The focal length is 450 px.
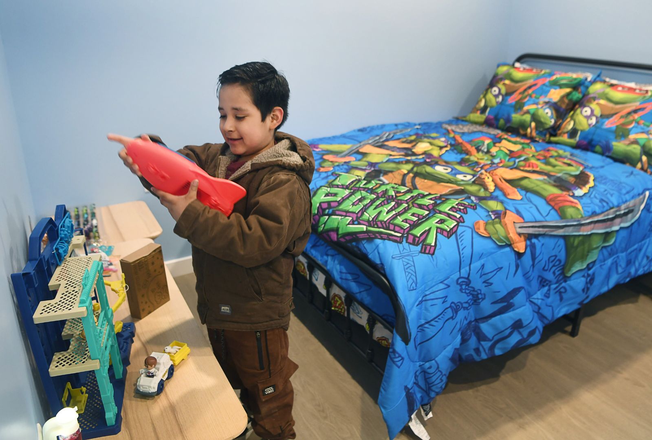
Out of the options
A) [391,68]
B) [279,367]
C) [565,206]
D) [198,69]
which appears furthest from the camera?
[391,68]

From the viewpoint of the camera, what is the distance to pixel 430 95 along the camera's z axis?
3.04 meters

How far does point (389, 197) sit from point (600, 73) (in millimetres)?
1619

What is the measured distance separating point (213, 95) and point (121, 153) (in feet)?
4.63

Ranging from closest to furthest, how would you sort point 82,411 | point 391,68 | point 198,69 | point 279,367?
point 82,411, point 279,367, point 198,69, point 391,68

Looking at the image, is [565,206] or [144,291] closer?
[144,291]

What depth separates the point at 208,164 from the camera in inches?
45.2

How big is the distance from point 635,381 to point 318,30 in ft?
7.01

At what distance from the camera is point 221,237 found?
87cm

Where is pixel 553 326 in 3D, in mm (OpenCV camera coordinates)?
(1011, 472, 2016)

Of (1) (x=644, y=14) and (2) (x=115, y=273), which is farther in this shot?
(1) (x=644, y=14)

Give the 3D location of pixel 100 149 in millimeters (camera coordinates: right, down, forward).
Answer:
(-1006, -315, 2023)

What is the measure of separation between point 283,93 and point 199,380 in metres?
0.66

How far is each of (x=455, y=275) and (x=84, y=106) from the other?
1.66 meters

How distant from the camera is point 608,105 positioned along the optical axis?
229 centimetres

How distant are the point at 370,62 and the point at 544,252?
158 centimetres

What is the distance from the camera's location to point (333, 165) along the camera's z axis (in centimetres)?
209

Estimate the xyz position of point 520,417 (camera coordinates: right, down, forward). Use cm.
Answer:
(66, 68, 155)

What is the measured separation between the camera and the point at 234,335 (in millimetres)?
1142

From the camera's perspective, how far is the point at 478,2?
2939mm

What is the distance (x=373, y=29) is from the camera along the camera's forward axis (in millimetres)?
2613

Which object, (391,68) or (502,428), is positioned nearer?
(502,428)

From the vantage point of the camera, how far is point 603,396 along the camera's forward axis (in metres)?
1.65
